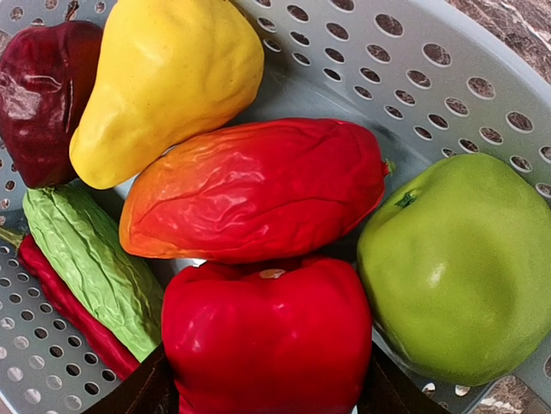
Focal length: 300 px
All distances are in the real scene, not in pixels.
Straight-line distance, point 117,375 to point 256,216: 13 centimetres.
The depth at point 60,258 is 12 centimetres.
Of point 256,216 and point 284,65, the one nearer the lens is point 256,216.
Point 101,58 has a depth from the camera of 8 centimetres.
From the look of it, point 403,379 is 7 centimetres from the camera.
The z-distance from the camera to point 279,63 is 12 centimetres.
From where the picture was taken, point 117,375 is about 14 centimetres away.
